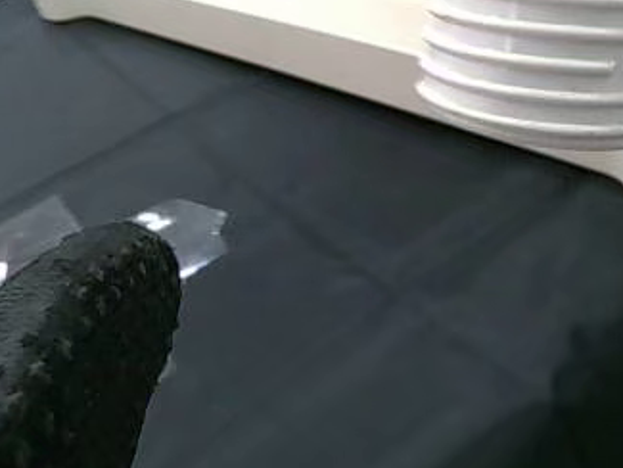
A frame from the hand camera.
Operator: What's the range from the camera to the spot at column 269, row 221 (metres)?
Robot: 0.332
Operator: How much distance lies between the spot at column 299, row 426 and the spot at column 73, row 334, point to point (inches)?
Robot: 7.1
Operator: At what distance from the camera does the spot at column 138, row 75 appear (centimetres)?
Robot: 47.8
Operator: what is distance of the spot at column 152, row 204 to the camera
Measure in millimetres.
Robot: 361
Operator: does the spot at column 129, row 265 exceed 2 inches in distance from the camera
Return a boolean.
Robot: True
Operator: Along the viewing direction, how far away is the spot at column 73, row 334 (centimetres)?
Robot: 7.4
